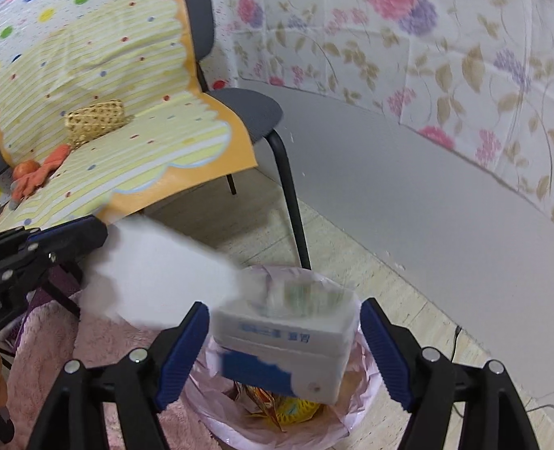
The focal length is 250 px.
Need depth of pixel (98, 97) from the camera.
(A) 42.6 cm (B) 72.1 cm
(A) 42.6 cm
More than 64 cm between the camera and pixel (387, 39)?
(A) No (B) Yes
(A) No
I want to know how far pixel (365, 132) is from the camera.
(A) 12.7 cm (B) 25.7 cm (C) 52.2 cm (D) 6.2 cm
(C) 52.2 cm
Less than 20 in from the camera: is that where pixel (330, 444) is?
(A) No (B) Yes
(B) Yes
